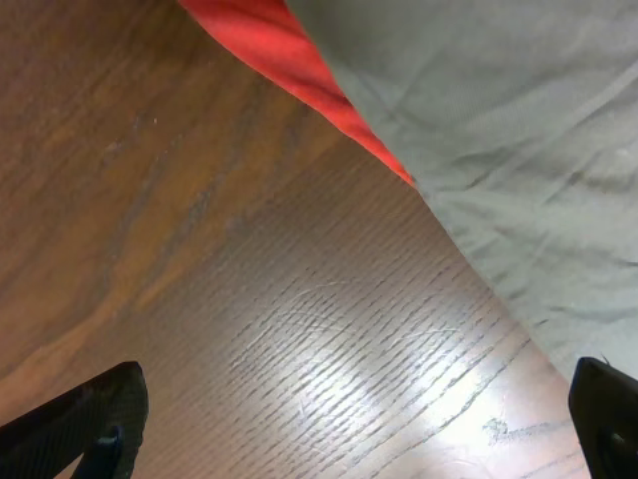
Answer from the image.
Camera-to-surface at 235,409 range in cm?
Approximately 24.1 cm.
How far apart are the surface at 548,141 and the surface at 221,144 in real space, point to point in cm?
About 15.1 cm, straight-line.
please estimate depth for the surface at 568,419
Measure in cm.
24.1 cm, roughly.
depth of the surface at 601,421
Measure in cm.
7.9 cm, roughly.
